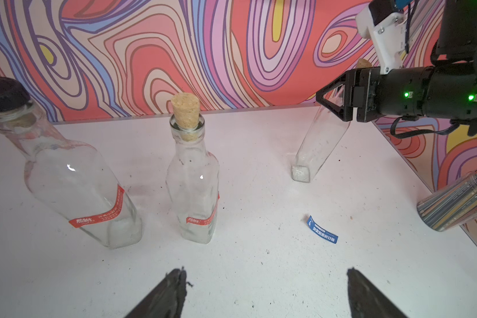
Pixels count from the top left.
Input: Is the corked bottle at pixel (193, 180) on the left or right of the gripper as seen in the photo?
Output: For the corked bottle at pixel (193, 180), it's left.
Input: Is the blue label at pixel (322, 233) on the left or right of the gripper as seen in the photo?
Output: For the blue label at pixel (322, 233), it's right.
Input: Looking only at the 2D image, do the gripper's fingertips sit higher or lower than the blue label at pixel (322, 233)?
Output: In the 2D image, the gripper's fingertips appear lower than the blue label at pixel (322, 233).
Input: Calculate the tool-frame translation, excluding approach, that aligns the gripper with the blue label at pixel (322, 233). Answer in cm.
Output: Move the gripper 13.2 centimetres to the right and 22.3 centimetres down.
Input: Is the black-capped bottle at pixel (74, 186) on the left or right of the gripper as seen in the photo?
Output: For the black-capped bottle at pixel (74, 186), it's left.
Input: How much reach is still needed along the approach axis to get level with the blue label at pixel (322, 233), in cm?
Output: The blue label at pixel (322, 233): 26.2 centimetres.
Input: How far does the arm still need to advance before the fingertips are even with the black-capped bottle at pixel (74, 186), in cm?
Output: About 10.8 centimetres along the axis.
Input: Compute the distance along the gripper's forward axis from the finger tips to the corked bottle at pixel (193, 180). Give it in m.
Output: Around 0.124 metres to go.
